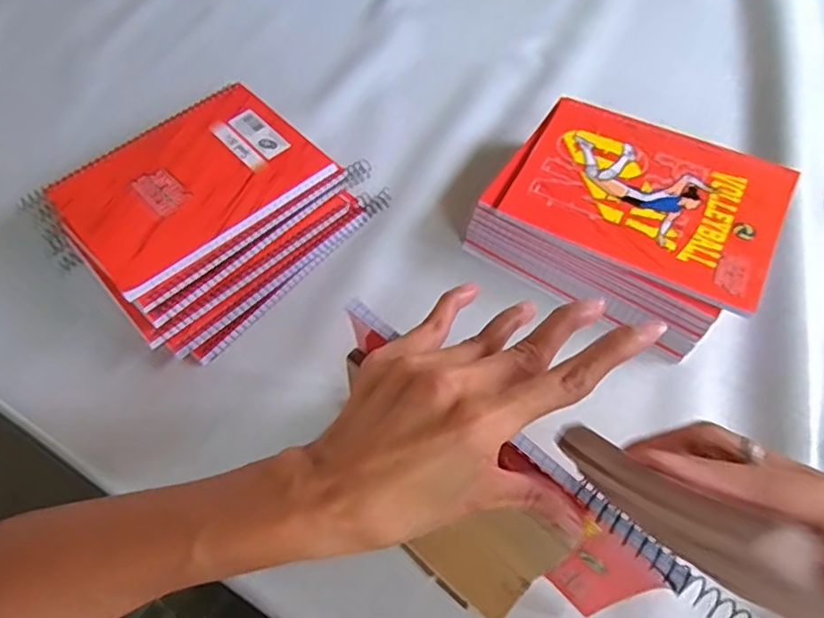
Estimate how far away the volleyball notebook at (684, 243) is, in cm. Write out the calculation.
Endpoints: (525, 158), (777, 245)
Real size ≈ 21.7 cm
Apparent size = √((777 − 525)² + (245 − 158)²) = 267 px
Focal length ≈ 590 px
Distance from the camera = focal length × real size / apparent size = 590 × 21.7 / 267 = 48.0 cm
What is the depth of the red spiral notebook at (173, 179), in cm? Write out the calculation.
Endpoints: (79, 247), (284, 119)
Real size ≈ 20.4 cm
Apparent size = √((284 − 79)² + (247 − 119)²) = 242 px
Distance from the camera = focal length × real size / apparent size = 590 × 20.4 / 242 = 49.7 cm
